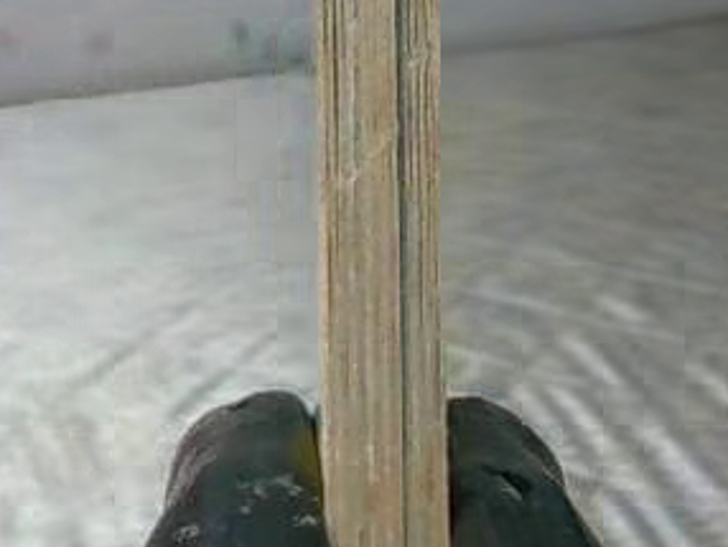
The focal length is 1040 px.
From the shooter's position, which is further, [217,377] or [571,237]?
[571,237]

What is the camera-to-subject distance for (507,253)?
3.065 feet

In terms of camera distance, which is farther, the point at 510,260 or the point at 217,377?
the point at 510,260

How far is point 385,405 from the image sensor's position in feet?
0.227

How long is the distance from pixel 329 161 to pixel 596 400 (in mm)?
685

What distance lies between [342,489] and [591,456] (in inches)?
25.12

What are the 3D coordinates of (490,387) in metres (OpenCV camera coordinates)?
(0.090, 0.084, 0.748)

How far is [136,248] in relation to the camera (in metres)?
0.962

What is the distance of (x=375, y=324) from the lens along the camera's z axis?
2.80 inches

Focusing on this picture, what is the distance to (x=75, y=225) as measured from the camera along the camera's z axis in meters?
1.010

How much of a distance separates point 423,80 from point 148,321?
2.585ft

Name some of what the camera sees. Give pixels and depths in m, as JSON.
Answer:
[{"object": "book", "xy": [378, 283], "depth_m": 0.072}]

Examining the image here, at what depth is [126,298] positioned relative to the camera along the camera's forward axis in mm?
879

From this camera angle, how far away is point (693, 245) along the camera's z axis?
0.936 metres

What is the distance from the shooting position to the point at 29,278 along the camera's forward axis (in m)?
0.917

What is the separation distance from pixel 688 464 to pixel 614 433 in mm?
52

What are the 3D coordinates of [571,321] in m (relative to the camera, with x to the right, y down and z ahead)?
(0.161, 0.040, 0.827)
